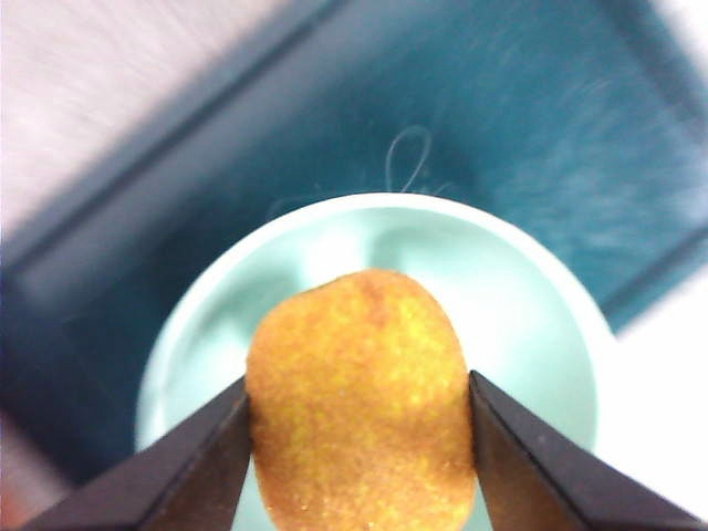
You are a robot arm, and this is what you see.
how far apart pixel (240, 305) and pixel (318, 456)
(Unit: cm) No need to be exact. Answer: The 3D distance between pixel (240, 305) and pixel (318, 456) comes to 6 cm.
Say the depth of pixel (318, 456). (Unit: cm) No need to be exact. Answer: The estimated depth of pixel (318, 456) from the camera is 10 cm.
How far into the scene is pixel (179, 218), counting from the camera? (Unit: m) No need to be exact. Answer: In this image, the depth of pixel (179, 218) is roughly 0.18 m.
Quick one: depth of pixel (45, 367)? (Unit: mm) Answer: From the lens, pixel (45, 367) is about 181 mm away.
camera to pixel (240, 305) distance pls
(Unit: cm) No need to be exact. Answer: Seen from the camera, pixel (240, 305) lies at a depth of 15 cm.
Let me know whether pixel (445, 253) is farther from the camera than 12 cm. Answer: Yes.
